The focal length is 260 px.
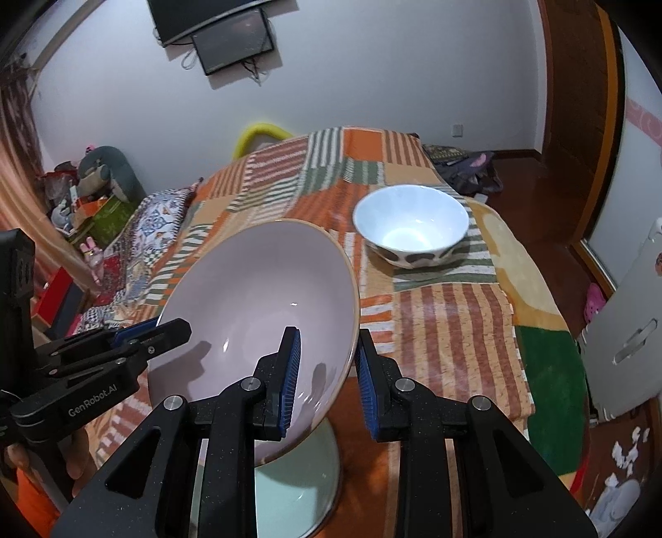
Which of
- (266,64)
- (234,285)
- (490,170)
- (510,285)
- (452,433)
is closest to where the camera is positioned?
(452,433)

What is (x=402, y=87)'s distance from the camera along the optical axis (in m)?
1.159

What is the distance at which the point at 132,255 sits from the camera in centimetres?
69.3

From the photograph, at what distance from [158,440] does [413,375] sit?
8.19 inches

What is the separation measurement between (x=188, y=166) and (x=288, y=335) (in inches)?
66.39

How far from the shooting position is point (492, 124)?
130.6cm

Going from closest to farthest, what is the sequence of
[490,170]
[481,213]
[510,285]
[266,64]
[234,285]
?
[234,285], [510,285], [481,213], [266,64], [490,170]

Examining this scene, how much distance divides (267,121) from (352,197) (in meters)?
1.169

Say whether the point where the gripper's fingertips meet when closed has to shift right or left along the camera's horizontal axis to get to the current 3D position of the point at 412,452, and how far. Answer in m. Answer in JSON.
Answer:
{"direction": "right", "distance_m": 0.020}

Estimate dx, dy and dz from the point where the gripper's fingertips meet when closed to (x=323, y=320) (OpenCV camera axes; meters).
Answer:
(-0.002, -0.010, 0.018)

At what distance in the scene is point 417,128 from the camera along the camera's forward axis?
1.359m

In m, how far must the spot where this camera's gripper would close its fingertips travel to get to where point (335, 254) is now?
0.050

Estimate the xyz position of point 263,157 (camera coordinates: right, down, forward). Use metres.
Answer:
(-0.187, -0.368, 0.722)

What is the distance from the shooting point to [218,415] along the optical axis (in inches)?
2.41

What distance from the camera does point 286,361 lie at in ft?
0.302

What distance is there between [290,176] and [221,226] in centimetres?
21.7

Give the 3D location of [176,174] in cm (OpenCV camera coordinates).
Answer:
(-97.6, -66.5, 139.0)

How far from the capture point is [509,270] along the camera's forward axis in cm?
25.9

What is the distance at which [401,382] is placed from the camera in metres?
0.076

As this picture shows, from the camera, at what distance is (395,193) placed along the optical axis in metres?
0.343

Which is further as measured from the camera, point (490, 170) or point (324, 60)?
point (490, 170)

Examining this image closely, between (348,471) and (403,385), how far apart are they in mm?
156

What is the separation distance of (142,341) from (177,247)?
571mm

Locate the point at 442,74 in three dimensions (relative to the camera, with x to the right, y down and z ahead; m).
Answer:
(0.718, -1.223, 1.070)

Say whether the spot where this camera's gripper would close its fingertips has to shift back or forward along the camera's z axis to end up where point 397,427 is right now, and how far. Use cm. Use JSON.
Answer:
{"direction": "back", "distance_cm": 6.7}

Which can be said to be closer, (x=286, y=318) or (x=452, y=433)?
(x=452, y=433)

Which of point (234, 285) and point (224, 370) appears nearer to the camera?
point (224, 370)
